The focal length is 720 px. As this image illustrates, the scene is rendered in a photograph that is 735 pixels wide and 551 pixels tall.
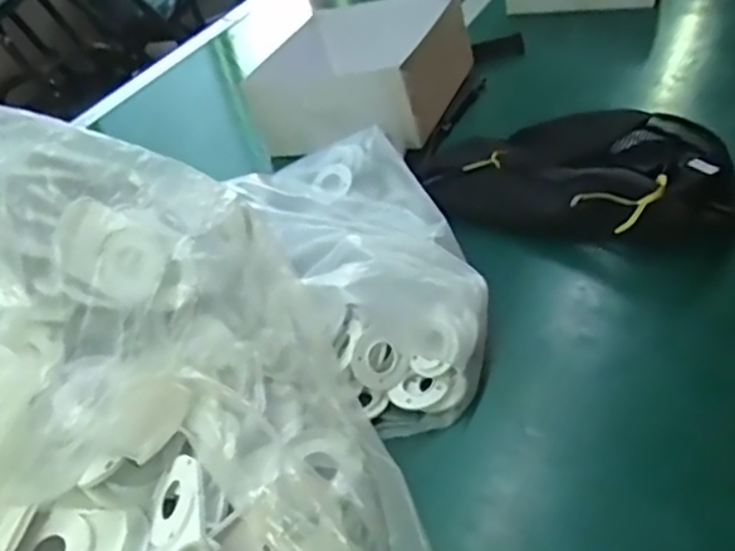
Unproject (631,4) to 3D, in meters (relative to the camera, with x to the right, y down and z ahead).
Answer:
(0.371, -0.381, 1.002)

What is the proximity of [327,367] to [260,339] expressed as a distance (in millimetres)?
51

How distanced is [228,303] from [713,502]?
35.0 cm

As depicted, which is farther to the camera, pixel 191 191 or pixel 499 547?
pixel 191 191

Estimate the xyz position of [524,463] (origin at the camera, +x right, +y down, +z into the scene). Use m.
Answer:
(0.100, 0.120, 0.456)

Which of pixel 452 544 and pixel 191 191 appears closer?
pixel 452 544

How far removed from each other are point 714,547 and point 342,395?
0.244 m

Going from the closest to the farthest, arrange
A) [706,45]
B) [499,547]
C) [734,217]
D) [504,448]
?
[499,547] < [504,448] < [734,217] < [706,45]

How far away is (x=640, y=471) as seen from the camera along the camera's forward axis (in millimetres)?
441

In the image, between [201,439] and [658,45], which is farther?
[658,45]

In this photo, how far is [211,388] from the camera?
0.448 m

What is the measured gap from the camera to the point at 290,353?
491 millimetres

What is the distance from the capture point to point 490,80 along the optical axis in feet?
3.063

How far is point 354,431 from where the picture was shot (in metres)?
0.472

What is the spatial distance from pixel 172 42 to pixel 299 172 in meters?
1.569

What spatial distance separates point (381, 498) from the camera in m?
0.448

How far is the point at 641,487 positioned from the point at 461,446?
114 mm

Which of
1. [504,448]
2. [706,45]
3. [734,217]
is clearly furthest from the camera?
[706,45]

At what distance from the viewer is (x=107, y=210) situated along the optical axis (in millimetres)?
508

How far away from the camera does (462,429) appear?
0.491 meters

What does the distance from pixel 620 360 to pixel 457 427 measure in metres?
0.131

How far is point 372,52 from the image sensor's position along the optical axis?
1.010 metres

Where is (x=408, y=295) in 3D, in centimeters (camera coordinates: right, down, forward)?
(2.9, 1.4, 49.9)
